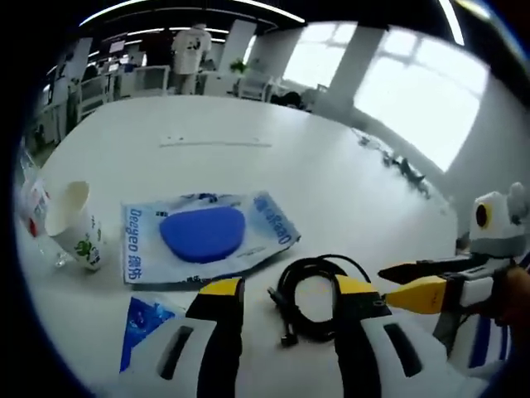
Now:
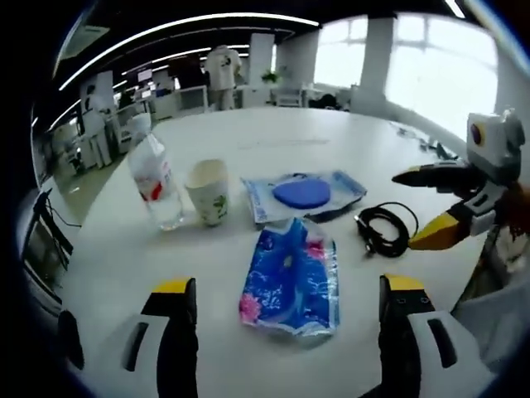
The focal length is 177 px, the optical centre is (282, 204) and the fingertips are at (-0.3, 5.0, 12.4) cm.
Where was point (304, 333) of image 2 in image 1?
out of view
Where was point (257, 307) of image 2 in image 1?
out of view
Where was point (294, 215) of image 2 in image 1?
[178, 277]
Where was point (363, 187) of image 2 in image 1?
[295, 229]
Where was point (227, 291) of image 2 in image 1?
out of view
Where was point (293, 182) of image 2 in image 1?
[195, 211]
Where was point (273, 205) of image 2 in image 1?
[156, 252]
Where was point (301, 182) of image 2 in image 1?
[206, 210]
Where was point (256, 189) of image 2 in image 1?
[138, 222]
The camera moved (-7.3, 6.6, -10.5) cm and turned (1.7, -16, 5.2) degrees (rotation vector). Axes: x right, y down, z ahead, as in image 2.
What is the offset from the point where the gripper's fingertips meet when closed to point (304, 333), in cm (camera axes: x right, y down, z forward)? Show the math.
Match in image 1: out of view, so can't triangulate
Estimated depth ≈ 12.9 cm
Right of the camera ≈ 2.0 cm
Down from the camera ≈ 11.9 cm
From the fingertips = (right, down, depth) - fingertips = (2.0, 11.9, 12.9) - (-0.3, 5.0, 12.4) = (2.3, 6.9, 0.5) cm
If I closed now, would that point be between the fingertips? no
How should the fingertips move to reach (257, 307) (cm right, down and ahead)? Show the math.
Match in image 1: out of view, so can't triangulate
Estimated depth ≈ 16.3 cm
Right of the camera ≈ -2.6 cm
Down from the camera ≈ 10.9 cm
From the fingertips = (right, down, depth) - fingertips = (-2.6, 10.9, 16.3) - (-0.3, 5.0, 12.4) = (-2.3, 5.9, 3.9) cm
If I closed now, would that point be between the fingertips? no
